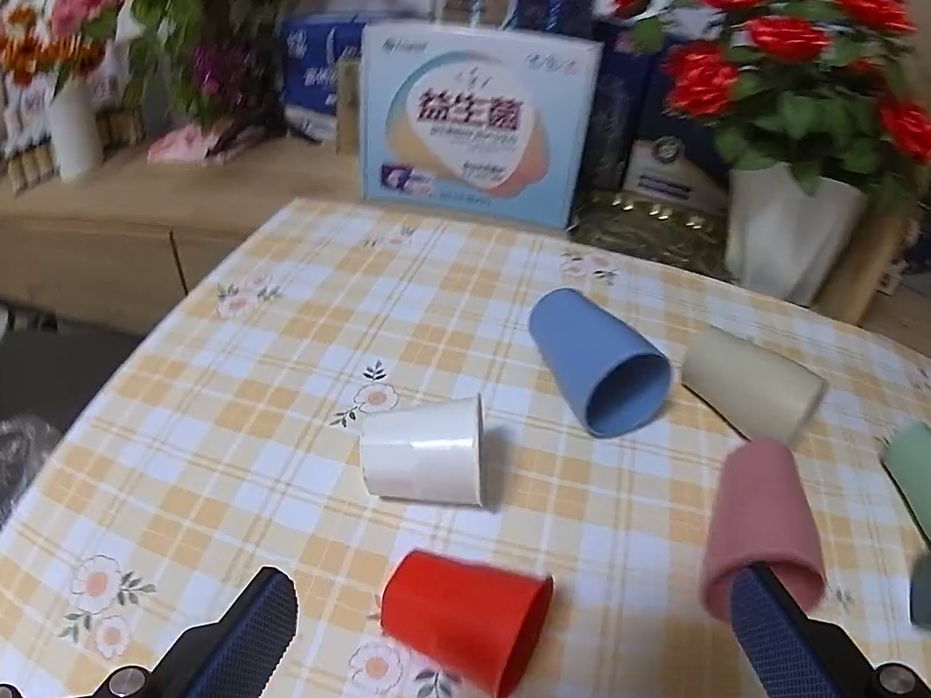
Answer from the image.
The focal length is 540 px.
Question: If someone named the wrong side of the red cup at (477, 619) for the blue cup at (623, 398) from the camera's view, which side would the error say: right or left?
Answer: left

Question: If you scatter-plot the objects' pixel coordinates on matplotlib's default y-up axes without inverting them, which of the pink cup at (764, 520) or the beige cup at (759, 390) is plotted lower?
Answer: the beige cup

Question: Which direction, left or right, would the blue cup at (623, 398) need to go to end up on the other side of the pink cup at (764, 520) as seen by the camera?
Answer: right

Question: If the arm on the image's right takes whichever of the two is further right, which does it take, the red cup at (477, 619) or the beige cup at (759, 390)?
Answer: the beige cup

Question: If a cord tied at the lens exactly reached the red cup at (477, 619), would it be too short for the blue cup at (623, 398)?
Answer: yes

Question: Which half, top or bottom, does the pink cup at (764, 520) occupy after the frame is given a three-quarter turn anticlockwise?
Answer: bottom

